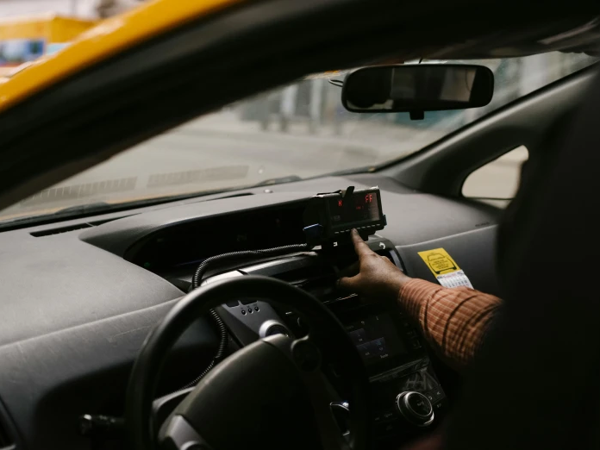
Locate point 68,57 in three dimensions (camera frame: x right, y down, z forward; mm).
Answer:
(-291, -211, 883)

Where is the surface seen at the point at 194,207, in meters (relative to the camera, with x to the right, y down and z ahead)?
(-0.45, -0.07, 2.96)

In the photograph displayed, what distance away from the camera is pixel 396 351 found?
2.76 meters

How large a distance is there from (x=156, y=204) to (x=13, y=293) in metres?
1.21

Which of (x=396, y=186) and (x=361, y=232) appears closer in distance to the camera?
(x=361, y=232)

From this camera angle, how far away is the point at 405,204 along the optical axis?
12.2 ft

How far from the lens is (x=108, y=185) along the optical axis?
4.53 meters

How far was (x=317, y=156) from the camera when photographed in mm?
12335

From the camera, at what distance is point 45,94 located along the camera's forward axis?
88 cm

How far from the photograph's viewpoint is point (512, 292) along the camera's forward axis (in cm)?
82

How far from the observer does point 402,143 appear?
37.4ft

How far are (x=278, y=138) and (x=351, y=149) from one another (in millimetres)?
1755

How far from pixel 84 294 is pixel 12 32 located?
11700 mm

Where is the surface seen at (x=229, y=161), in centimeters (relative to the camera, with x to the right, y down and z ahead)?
(-114, -102, 1134)

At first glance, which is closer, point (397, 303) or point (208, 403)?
point (208, 403)

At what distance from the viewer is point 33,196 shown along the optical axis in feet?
3.23

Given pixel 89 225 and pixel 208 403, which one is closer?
pixel 208 403

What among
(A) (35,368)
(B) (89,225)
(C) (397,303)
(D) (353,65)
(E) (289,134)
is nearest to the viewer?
(D) (353,65)

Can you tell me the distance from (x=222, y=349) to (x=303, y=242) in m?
0.94

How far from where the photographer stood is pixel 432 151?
13.5 feet

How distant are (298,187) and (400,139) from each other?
8653 mm

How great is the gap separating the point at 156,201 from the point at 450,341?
5.96ft

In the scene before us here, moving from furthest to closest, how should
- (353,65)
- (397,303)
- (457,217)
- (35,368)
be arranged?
(457,217), (397,303), (35,368), (353,65)
